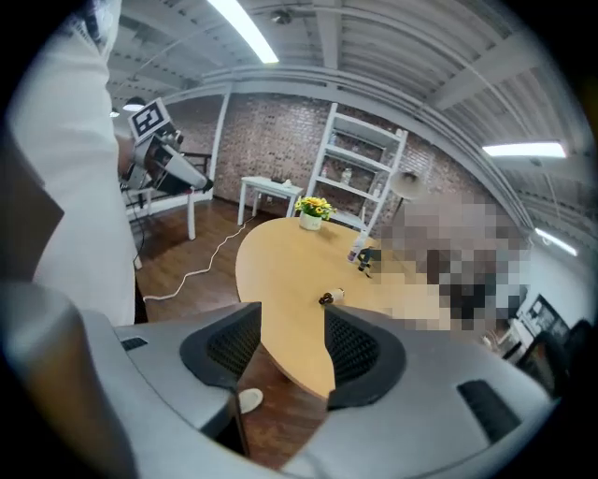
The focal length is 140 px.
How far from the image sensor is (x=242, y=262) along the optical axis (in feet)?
1.33

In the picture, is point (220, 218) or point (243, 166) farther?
point (243, 166)

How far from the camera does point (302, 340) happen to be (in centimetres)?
24.5

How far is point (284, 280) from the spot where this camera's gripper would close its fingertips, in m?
0.30

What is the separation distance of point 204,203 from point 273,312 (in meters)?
3.09

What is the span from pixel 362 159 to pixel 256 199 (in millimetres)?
1861

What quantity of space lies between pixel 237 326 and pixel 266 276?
1.046ft

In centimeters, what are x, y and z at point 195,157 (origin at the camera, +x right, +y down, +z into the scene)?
(-205.6, -155.6, 229.7)

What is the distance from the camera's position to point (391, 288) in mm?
480

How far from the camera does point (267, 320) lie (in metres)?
0.27

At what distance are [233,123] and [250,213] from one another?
193.5cm

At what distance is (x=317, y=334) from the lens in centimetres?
26.3

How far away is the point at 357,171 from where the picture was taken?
216.4 cm

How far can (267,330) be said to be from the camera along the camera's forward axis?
24.5 cm

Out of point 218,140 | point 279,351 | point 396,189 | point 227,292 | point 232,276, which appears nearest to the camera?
point 279,351

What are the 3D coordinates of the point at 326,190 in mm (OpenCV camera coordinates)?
(533, -774, 2410)

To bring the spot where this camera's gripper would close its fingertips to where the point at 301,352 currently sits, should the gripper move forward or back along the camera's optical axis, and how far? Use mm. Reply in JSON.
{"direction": "forward", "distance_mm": 115}

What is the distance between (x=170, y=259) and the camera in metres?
1.13

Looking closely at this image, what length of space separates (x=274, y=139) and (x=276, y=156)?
0.32 metres

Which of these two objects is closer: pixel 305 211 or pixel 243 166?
pixel 305 211

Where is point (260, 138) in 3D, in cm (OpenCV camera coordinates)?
(-68.8, -179.8, 232.6)

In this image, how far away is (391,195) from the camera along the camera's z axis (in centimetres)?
215.3

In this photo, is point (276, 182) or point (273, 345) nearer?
point (273, 345)

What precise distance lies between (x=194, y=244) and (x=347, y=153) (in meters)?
2.16

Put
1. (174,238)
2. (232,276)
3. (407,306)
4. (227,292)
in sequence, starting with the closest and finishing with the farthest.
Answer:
(407,306) < (227,292) < (232,276) < (174,238)

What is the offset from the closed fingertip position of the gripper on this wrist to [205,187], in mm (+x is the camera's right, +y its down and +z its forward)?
(-155, -135, 111)

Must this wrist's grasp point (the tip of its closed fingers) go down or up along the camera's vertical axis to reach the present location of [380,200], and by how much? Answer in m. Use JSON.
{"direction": "up", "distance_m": 0.494}
